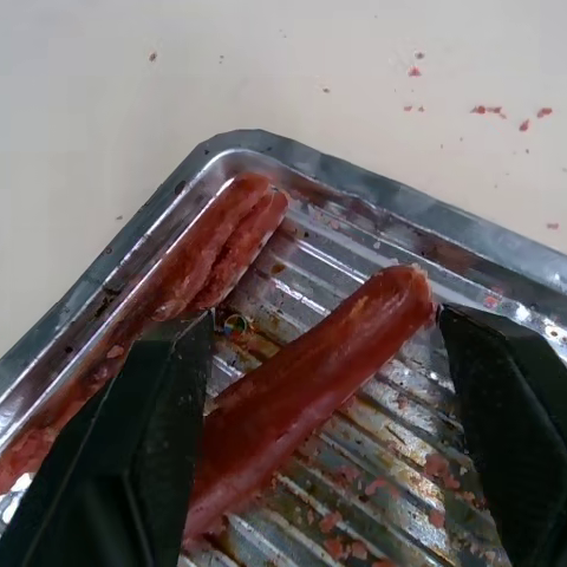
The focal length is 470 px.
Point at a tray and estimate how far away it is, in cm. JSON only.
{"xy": [353, 221], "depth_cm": 13.1}
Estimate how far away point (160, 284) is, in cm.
12.4
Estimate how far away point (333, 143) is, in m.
0.151
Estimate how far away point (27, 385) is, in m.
0.116
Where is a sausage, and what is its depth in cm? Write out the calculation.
Position in the image: (264, 416)
Opposite edges: (261, 366), (319, 425)
Apparent size = sqrt((319 - 261)**2 + (425 - 366)**2) = 83 px
True size ~ 1.8 cm
Depth = focal length * true size / apparent size = 470 * 1.8 / 83 = 10.2 cm
